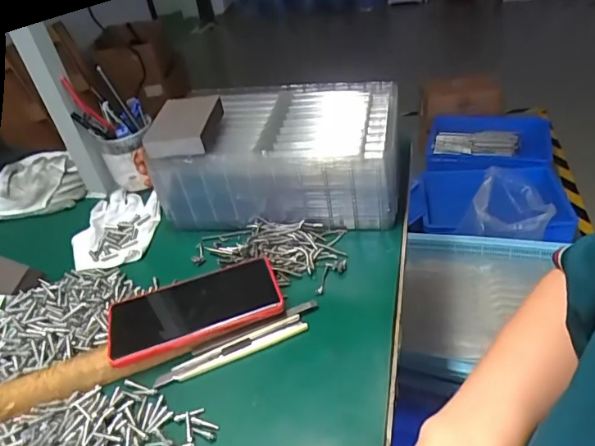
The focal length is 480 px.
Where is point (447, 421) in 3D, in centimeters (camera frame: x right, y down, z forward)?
(9.3, 12.3, 29.6)

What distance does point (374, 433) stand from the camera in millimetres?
360

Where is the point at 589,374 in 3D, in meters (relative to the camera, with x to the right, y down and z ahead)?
(0.138, 0.071, 0.225)

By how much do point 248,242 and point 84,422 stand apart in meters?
0.23

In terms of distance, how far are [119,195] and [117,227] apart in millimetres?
48

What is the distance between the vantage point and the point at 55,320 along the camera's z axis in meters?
0.46

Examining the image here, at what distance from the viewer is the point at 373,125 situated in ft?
1.73

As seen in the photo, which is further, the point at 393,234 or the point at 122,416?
the point at 393,234

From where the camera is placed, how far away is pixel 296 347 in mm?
432

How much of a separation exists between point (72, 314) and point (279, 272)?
20.7 cm

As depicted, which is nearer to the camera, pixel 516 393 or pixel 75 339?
pixel 516 393

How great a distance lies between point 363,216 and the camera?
528 millimetres

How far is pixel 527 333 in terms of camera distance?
328mm

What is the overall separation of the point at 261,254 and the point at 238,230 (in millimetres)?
59

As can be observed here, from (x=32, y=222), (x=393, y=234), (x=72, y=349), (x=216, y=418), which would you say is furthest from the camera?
(x=32, y=222)

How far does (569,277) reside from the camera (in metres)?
0.34

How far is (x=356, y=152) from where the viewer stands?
49.6 centimetres

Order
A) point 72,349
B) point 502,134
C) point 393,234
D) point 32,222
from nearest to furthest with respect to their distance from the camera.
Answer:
point 72,349
point 393,234
point 32,222
point 502,134

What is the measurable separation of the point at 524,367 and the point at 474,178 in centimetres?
119.9

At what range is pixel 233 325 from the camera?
1.437ft

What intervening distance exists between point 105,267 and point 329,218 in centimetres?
26.2

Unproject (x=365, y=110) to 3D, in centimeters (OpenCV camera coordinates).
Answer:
(7.9, -13.0, 55.1)

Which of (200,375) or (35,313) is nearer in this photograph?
(200,375)
